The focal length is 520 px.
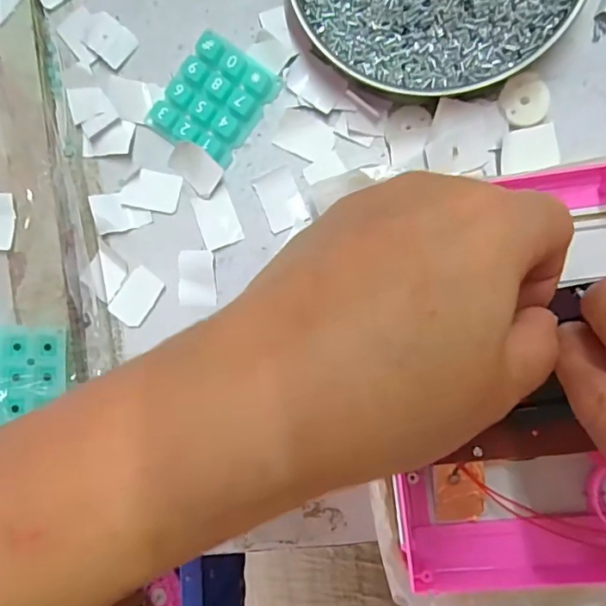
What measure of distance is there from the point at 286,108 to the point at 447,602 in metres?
0.238

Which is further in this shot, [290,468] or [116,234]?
[116,234]

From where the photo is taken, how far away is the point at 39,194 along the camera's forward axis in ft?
0.899

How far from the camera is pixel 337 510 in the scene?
25.8 centimetres

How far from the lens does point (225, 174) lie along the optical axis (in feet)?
0.881

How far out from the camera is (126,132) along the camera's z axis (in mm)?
274

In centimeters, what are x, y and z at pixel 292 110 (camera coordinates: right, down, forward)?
(-0.5, -9.7, 26.3)

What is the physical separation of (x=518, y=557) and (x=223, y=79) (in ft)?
0.843

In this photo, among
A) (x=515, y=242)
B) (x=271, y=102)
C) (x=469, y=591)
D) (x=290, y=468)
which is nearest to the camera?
(x=290, y=468)

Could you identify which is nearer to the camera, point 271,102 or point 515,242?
point 515,242

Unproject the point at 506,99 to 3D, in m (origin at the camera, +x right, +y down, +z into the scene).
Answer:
(0.096, -0.096, 0.246)

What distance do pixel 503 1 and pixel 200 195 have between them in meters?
0.166

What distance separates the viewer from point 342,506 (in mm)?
259

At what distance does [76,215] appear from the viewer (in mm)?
276

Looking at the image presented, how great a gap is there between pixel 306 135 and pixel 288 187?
0.028 metres

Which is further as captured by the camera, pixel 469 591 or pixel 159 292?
pixel 159 292

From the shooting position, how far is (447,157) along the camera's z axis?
0.248 m

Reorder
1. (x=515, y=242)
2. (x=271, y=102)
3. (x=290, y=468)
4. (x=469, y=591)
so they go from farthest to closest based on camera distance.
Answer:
(x=271, y=102)
(x=469, y=591)
(x=515, y=242)
(x=290, y=468)

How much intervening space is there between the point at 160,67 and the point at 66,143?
0.211 feet

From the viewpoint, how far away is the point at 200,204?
0.270m

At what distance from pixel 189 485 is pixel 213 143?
0.197 metres

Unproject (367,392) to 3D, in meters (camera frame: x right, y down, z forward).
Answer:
(0.014, 0.019, 0.111)

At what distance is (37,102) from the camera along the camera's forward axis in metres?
0.274
